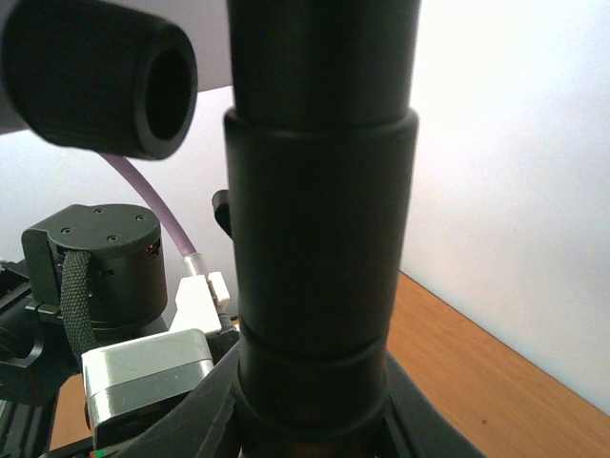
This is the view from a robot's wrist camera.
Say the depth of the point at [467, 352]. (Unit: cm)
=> Roughly 62 centimeters.
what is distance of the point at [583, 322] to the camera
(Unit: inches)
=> It's 20 inches away.
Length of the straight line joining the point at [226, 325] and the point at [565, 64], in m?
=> Roughly 0.51 meters in a straight line.
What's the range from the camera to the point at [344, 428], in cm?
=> I'd say 6 centimeters.
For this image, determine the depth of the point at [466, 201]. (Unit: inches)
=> Its depth is about 25 inches.
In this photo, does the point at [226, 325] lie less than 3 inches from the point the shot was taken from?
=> no
